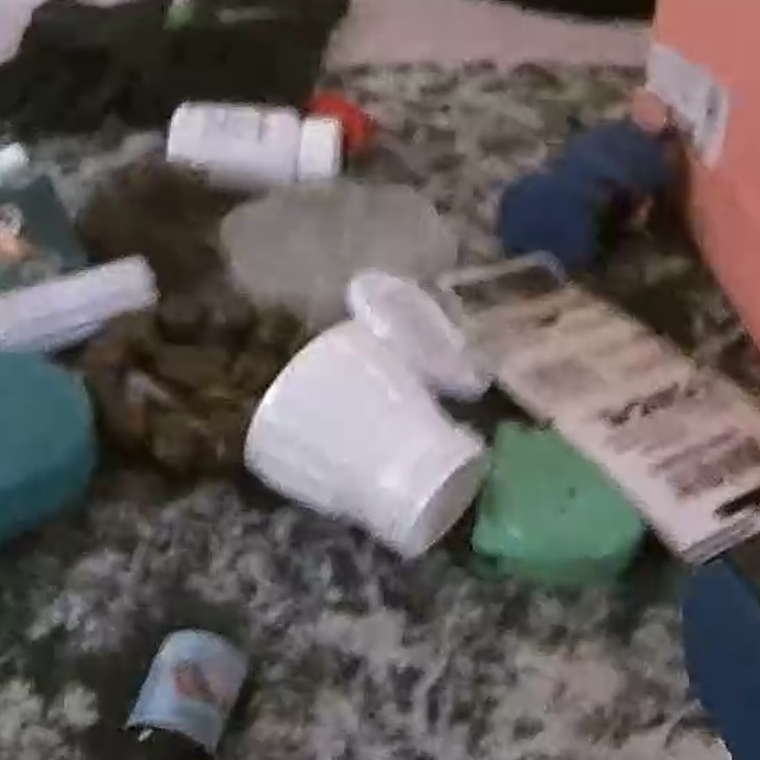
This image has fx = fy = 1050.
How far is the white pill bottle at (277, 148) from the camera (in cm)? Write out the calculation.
Physical span ≈ 8.2 cm
Endpoints: (166, 141), (342, 153)
Span in pixels = √((342 - 166)² + (153 - 141)²) = 176 px
Distance from the camera = focal length · physical span / span in pixels = 1050 · 8.2 / 176 = 48.9 cm
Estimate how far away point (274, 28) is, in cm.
62.3
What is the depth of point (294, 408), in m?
0.307
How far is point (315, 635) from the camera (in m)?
0.282
